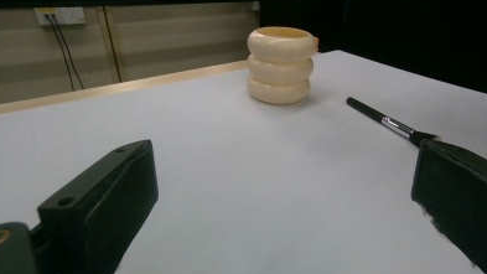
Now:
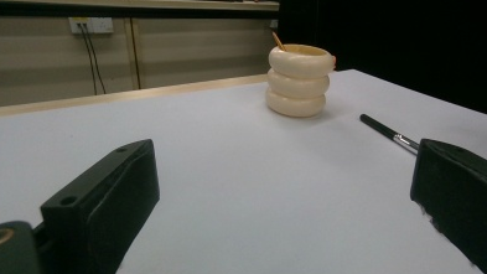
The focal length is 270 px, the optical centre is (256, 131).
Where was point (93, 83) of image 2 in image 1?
[69, 78]
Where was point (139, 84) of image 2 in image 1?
[119, 77]
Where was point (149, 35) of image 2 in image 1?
[125, 24]
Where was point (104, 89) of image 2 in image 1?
[82, 84]
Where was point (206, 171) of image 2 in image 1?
[184, 171]
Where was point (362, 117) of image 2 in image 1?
[348, 100]
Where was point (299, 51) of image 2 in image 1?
[280, 34]
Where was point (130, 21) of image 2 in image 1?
[103, 10]
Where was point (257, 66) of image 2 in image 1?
[238, 52]
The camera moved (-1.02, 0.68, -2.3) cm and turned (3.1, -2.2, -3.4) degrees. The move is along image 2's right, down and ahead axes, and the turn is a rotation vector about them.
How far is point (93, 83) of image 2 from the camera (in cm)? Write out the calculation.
Same point in image 1: (69, 78)
Lens distortion: small
Corrected for the turn = (69, 78) rotated by (-3.1, 2.2, 3.4) degrees = (89, 84)
Parallax in x = 89 - 93 = -4 px, too small to triangulate
Depth by eye ~ 137.8 cm
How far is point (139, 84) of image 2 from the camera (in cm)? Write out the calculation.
Same point in image 1: (119, 77)
Lens distortion: small
Corrected for the turn = (119, 77) rotated by (-3.1, 2.2, 3.4) degrees = (136, 85)
Parallax in x = 136 - 139 = -3 px, too small to triangulate
Depth by eye ~ 154.2 cm
